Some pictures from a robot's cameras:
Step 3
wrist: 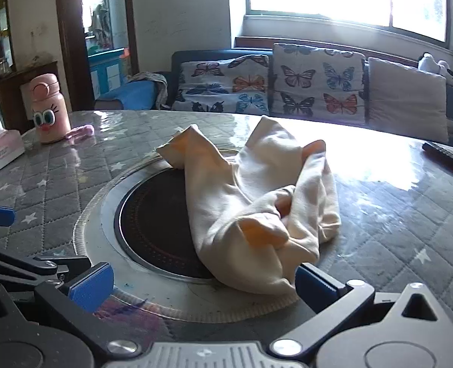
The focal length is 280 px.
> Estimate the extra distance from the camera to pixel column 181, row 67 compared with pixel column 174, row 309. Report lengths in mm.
approx. 1614 millimetres
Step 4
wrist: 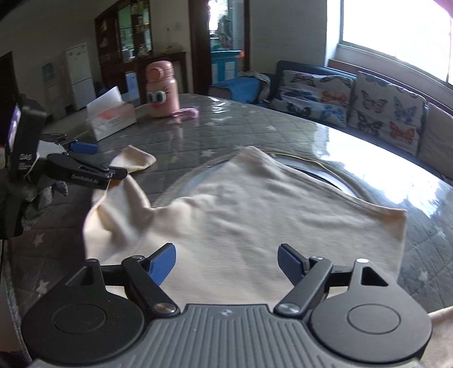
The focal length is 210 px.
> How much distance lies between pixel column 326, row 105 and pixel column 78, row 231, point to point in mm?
approx. 1603 millimetres
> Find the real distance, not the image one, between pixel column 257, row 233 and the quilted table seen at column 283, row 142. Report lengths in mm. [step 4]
approx. 234 millimetres
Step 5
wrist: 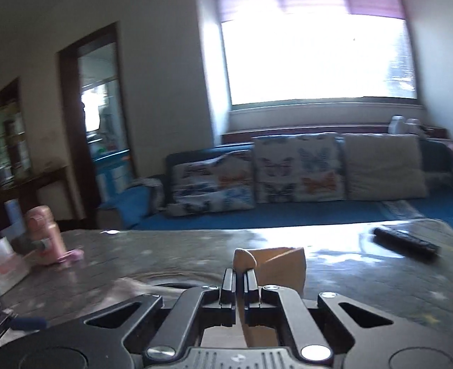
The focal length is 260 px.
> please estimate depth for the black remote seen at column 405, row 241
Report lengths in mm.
approx. 426 millimetres
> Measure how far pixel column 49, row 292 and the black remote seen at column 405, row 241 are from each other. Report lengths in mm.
approx. 745 millimetres
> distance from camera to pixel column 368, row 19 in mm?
approx. 2100 millimetres
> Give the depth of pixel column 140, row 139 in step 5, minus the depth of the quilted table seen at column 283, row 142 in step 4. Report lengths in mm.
1827 millimetres
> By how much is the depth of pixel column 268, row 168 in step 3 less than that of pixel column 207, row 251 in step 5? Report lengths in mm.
162 millimetres
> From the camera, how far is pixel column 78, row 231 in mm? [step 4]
approx. 229 millimetres
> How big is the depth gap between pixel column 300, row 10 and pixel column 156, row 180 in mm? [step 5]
approx. 338 millimetres
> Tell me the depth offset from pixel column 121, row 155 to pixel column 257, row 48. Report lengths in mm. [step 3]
approx. 1387 millimetres
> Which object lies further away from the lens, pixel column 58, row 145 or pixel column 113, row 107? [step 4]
pixel column 113, row 107
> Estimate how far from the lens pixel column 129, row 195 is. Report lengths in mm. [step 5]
approx. 1633 millimetres
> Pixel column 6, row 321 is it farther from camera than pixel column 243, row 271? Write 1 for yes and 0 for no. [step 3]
0
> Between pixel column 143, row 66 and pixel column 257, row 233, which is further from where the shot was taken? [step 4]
pixel column 143, row 66
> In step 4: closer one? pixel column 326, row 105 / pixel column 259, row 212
pixel column 259, row 212
